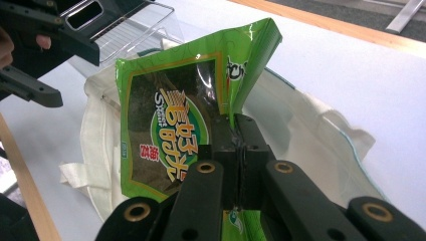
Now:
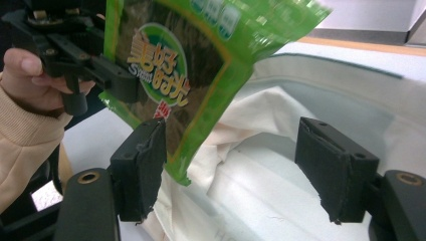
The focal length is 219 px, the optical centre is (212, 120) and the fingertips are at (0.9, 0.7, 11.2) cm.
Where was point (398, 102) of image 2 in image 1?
[294, 106]
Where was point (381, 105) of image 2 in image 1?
[285, 104]
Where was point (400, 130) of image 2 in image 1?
[296, 124]
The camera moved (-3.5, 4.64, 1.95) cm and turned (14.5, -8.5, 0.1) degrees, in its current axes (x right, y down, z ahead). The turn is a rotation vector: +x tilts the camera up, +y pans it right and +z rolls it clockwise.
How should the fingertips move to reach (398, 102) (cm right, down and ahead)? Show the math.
Same point in image 1: (294, 106)
Lens distortion: small
Corrected for the turn = (294, 106) rotated by (-14.5, 8.5, -0.1) degrees = (335, 163)
Parallax in x = 335 - 398 = -63 px
Pixels from centre = 335 - 212 = 123 px
Depth = (focal length * move right - pixels from centre * move ahead) / parallax = (219 * (-3.5) - 123 * 1.95) / (-63) = (-766.5 - 239.85) / (-63) = -1006.35 / (-63) = 16.0 cm
Right of the camera = (x - centre x) * depth / focal length = (398 - 212) * 16.0 / 219 = 13.6 cm
Down from the camera = (y - centre y) * depth / focal length = (102 - 120) * 16.0 / 219 = -1.3 cm
From the fingertips = (right, down, depth) - fingertips = (13.6, -1.3, 16.0) - (0.9, 0.7, 11.2) = (12.7, -2.0, 4.8) cm
Is that point where the fingertips would close? no
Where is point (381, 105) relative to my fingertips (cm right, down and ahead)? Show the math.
Same point in image 1: (285, 104)
Lens distortion: small
Corrected for the turn = (285, 104) rotated by (-14.5, 8.5, -0.1) degrees = (325, 161)
Parallax in x = 325 - 381 = -56 px
Pixels from centre = 325 - 212 = 113 px
Depth = (focal length * move right - pixels from centre * move ahead) / parallax = (219 * (-3.5) - 113 * 1.95) / (-56) = (-766.5 - 220.35) / (-56) = -986.85 / (-56) = 17.6 cm
Right of the camera = (x - centre x) * depth / focal length = (381 - 212) * 17.6 / 219 = 13.6 cm
Down from the camera = (y - centre y) * depth / focal length = (105 - 120) * 17.6 / 219 = -1.2 cm
From the fingertips = (right, down, depth) - fingertips = (13.6, -1.2, 17.6) - (0.9, 0.7, 11.2) = (12.7, -1.9, 6.4) cm
Is that point where the fingertips would close? no
